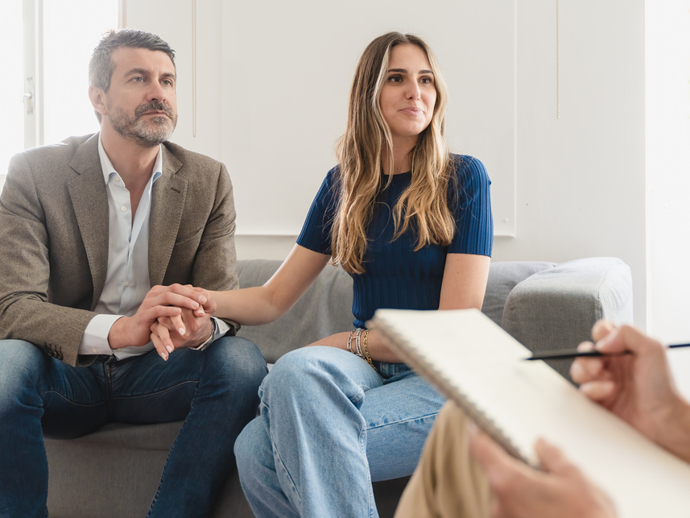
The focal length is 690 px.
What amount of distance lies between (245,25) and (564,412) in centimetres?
249

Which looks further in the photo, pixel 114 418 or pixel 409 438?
pixel 114 418

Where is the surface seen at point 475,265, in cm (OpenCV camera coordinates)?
(30, 1, 154)

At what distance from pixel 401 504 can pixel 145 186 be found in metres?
1.33

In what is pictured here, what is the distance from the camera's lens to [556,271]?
164 cm

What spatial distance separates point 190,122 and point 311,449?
2.02 meters

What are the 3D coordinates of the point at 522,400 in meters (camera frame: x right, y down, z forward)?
(0.15, 0.12, 0.58)

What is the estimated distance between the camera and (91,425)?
1.68 metres

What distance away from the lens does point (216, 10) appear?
2.86 meters

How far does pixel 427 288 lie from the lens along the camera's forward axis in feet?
5.24

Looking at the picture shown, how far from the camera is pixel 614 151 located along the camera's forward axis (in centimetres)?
214

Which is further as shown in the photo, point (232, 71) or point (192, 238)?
point (232, 71)

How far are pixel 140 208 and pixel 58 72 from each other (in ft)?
7.04

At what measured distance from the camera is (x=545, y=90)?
87.7 inches

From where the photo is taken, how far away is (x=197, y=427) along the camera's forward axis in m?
1.55

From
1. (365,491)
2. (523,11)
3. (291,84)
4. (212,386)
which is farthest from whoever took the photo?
(291,84)

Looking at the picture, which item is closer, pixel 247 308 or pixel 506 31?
pixel 247 308

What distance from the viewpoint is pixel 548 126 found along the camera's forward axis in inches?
87.6

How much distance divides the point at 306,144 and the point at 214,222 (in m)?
0.91

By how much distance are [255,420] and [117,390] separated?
1.36 feet

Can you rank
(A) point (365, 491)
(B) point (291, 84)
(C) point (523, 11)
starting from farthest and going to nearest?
(B) point (291, 84) > (C) point (523, 11) > (A) point (365, 491)

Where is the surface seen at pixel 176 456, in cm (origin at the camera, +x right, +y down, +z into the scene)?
(-36, 43, 153)

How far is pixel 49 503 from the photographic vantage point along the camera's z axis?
1.78 m
